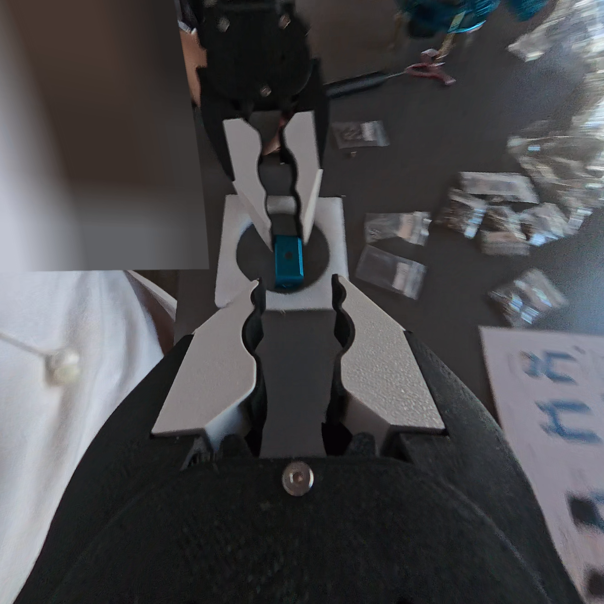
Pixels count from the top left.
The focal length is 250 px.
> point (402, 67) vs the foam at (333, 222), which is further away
Point (402, 67)
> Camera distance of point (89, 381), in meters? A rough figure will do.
0.15 meters
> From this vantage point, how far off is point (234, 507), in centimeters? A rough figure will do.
5 centimeters
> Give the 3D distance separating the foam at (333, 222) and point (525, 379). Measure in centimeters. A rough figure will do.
23 centimeters
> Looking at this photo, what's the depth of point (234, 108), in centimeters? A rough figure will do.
19 centimeters
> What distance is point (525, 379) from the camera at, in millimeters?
225 millimeters
